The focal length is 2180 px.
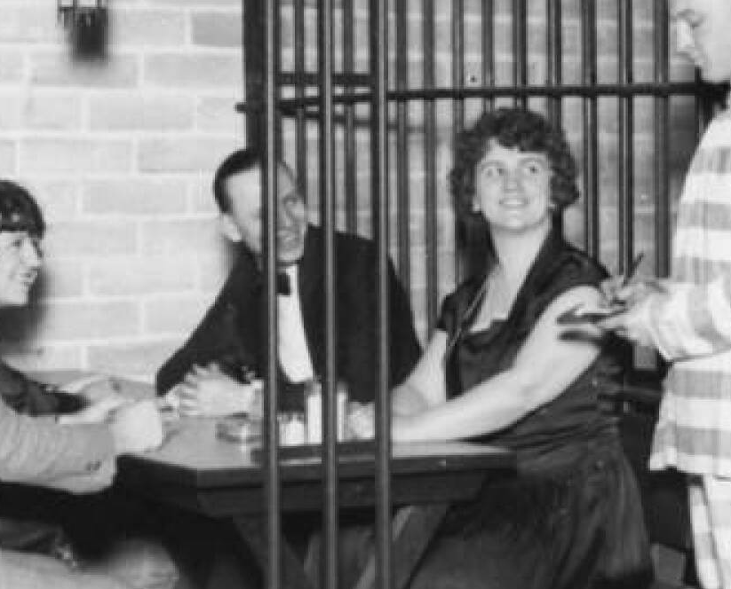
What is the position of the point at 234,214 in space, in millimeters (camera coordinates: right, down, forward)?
(-314, -193, 5246)

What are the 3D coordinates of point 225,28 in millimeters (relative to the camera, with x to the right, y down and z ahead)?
(-377, -715, 5833)

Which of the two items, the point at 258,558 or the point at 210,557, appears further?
the point at 210,557

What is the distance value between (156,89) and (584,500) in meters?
1.95

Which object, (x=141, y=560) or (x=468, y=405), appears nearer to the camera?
(x=468, y=405)

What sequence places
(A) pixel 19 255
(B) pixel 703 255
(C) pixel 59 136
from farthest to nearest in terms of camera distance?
(C) pixel 59 136 > (A) pixel 19 255 > (B) pixel 703 255

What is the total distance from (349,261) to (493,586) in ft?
4.25

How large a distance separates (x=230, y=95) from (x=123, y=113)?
0.33 metres

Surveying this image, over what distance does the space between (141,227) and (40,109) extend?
1.38 ft

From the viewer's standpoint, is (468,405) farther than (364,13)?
No

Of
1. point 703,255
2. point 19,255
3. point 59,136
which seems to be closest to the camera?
point 703,255

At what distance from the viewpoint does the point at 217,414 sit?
4.55m

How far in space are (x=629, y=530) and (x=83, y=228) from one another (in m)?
1.90

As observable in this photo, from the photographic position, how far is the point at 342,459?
12.9 feet

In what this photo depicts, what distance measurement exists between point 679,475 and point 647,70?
1890mm

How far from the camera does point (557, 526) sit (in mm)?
4318

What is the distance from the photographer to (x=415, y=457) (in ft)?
13.1

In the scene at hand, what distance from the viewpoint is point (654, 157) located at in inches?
254

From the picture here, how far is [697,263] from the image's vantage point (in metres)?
3.82

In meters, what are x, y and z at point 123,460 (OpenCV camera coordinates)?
(-0.45, 0.31, 4.07)

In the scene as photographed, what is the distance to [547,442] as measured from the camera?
4446mm

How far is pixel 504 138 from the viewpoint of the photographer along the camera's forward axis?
4.53m

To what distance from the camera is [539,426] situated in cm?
444
